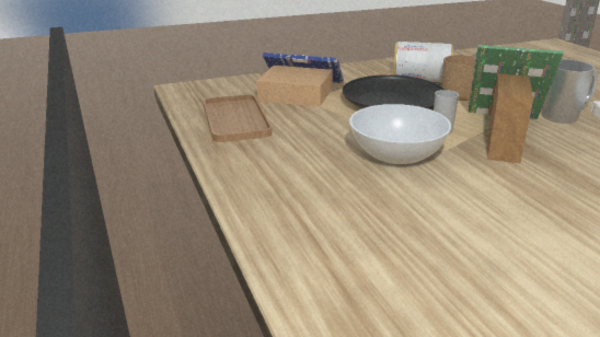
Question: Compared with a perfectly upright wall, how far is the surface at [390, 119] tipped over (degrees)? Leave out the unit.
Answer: 29

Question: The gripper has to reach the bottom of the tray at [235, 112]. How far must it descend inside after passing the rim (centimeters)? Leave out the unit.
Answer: 0.9

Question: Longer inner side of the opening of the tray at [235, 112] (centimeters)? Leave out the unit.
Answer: 16.2

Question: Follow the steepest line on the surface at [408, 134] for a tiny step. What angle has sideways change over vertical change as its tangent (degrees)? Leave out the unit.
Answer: 46

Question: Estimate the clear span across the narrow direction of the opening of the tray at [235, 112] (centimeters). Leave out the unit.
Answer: 8.5

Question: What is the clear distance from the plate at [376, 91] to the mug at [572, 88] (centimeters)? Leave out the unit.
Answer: 15.6

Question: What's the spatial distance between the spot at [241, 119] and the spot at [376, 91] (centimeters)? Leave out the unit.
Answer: 27.0

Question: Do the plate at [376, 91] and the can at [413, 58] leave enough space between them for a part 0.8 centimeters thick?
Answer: yep

